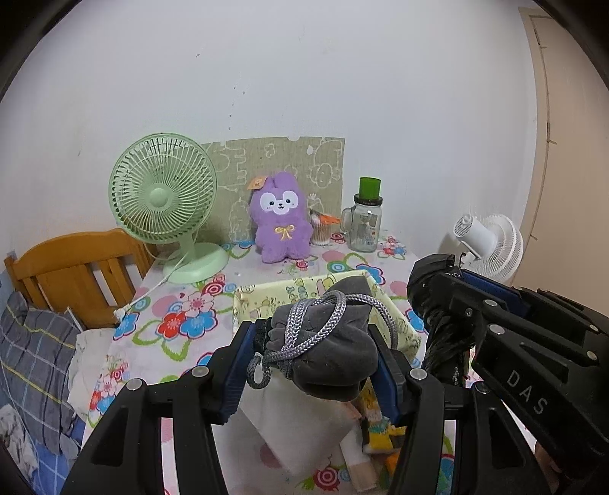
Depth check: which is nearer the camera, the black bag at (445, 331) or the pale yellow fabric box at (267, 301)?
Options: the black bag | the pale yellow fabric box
the black bag
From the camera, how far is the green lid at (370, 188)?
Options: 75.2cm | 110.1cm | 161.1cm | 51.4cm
51.4cm
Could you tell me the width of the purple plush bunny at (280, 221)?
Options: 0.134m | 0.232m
0.134m
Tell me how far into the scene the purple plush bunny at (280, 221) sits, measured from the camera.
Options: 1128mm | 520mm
520mm
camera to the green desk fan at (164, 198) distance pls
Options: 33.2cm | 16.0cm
33.2cm
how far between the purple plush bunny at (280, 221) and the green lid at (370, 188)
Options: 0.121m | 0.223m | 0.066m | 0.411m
0.223m
